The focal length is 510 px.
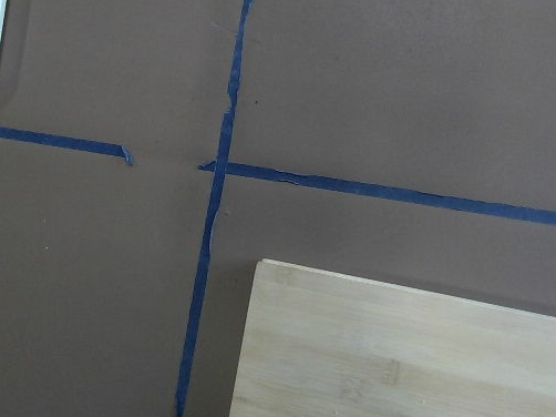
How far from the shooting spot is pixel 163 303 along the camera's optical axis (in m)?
0.433

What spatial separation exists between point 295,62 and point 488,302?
0.242 metres

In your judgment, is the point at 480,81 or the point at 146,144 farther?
the point at 146,144

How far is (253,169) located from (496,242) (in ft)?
0.649

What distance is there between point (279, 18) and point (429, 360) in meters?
0.295

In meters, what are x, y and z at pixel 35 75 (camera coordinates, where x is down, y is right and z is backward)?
(-0.120, -0.219, -0.450)

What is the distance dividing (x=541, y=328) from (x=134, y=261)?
0.321m

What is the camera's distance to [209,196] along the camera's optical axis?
429 mm

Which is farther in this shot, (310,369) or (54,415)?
(54,415)

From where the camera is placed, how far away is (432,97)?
406 millimetres

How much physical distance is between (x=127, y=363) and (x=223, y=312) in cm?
9.5

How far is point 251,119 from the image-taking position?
42.5cm

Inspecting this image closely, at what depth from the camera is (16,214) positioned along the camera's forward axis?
1.480ft

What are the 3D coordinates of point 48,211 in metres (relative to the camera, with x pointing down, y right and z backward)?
(0.003, -0.204, -0.447)

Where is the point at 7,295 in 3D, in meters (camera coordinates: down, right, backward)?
(0.078, -0.242, -0.452)

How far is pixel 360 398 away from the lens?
397 millimetres

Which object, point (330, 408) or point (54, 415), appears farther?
point (54, 415)

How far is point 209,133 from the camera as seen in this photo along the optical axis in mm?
429

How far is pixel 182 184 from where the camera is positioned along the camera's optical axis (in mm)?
432

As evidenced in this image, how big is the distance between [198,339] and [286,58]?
9.64 inches

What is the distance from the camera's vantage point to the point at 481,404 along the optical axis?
1.267 feet
